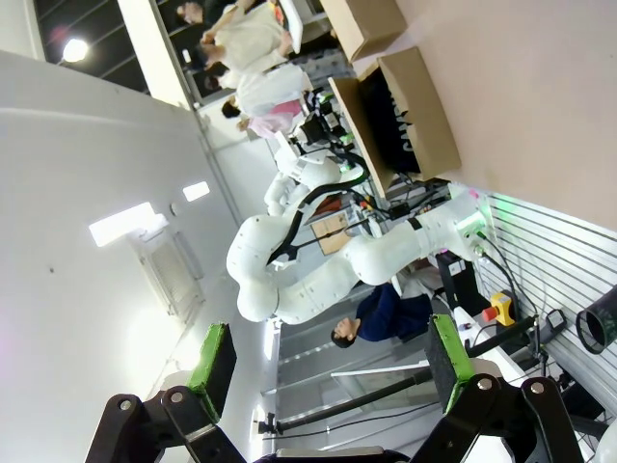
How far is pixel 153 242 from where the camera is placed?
9.486ft

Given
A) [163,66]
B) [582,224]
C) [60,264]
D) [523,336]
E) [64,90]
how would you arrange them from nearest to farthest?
[582,224], [523,336], [60,264], [64,90], [163,66]

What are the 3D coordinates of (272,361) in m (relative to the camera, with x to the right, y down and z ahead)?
(-0.507, 1.701, 4.676)

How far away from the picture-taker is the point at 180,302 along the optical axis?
9.646ft

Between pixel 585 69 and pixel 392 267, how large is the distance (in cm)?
71.1

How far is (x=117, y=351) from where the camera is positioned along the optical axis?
1879mm

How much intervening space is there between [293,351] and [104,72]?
17.146 ft

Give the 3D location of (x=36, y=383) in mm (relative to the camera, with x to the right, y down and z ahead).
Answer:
(-1276, 677, 1188)

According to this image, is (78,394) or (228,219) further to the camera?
(228,219)

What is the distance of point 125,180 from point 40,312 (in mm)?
1642

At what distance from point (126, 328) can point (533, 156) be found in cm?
236.1

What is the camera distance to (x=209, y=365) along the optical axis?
0.11 metres

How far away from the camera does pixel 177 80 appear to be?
16.215ft

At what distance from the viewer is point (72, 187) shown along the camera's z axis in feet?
6.62

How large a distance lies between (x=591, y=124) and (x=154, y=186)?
11.720 feet

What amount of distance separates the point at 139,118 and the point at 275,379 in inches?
143.51

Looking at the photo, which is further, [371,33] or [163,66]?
[163,66]

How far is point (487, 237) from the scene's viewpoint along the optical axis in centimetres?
88.9

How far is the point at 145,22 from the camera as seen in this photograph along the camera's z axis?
4.50 m

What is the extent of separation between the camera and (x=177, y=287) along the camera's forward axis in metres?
2.99

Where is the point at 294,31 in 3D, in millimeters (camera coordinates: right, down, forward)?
(-76, -1099, 1645)

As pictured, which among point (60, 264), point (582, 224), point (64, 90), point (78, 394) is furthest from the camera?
point (64, 90)

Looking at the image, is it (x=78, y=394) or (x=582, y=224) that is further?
(x=78, y=394)
